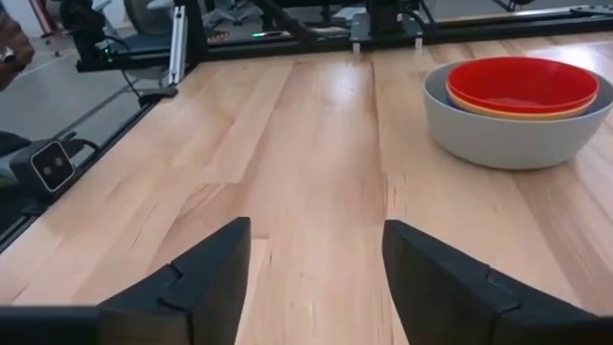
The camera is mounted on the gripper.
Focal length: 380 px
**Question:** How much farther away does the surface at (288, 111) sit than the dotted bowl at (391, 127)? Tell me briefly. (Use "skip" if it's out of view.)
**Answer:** skip

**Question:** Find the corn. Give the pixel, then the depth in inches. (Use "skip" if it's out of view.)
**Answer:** skip

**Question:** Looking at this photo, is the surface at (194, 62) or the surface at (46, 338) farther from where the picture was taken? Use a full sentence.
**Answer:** Looking at the surface at (194, 62) and the surface at (46, 338), the one further back is the surface at (194, 62).

